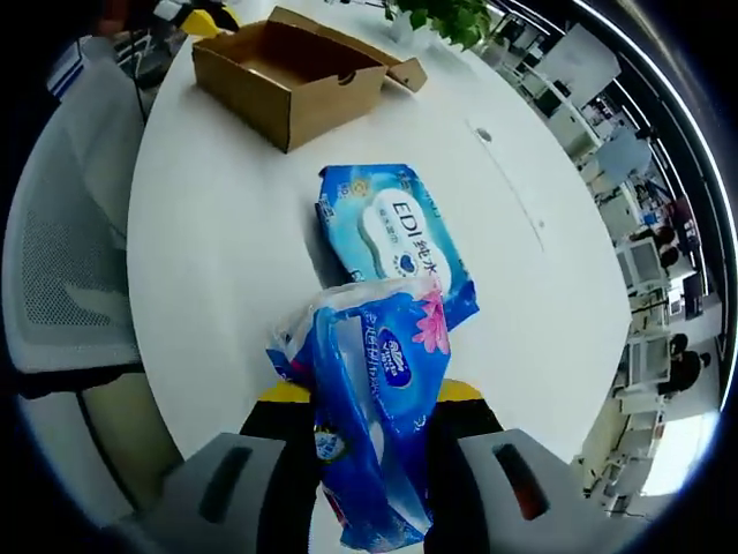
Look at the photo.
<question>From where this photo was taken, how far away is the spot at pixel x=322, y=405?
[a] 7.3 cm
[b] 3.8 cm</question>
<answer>[a] 7.3 cm</answer>
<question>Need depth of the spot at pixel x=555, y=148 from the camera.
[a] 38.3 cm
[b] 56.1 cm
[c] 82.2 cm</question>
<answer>[b] 56.1 cm</answer>
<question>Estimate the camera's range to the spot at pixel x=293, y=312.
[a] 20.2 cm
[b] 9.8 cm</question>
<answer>[a] 20.2 cm</answer>
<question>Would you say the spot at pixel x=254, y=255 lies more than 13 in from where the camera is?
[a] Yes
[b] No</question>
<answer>[b] No</answer>
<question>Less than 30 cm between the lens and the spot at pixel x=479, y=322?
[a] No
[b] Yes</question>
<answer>[b] Yes</answer>
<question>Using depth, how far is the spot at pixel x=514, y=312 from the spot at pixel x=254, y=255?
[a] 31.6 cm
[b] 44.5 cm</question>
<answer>[a] 31.6 cm</answer>
